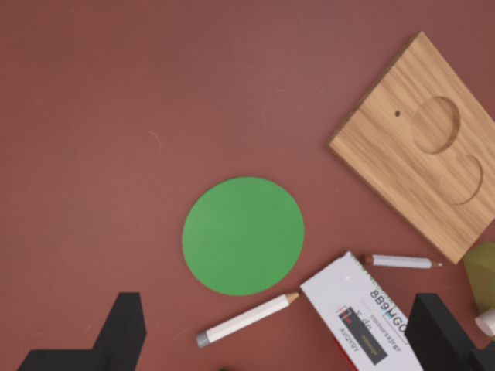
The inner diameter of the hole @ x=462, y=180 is 0.047 meters.
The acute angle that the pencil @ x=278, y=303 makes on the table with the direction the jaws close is 21°.
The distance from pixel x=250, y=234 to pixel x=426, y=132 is 0.180 meters.
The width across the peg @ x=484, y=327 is 0.018 meters.
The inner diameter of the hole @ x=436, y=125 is 0.049 meters.
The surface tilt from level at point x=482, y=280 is 90°.
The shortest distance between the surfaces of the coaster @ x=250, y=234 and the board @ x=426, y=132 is 0.050 meters.
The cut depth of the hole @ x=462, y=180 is 0.003 meters.
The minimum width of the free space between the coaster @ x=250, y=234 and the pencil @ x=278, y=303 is 0.012 meters.
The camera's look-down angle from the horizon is 73°.
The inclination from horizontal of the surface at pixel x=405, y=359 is 49°.
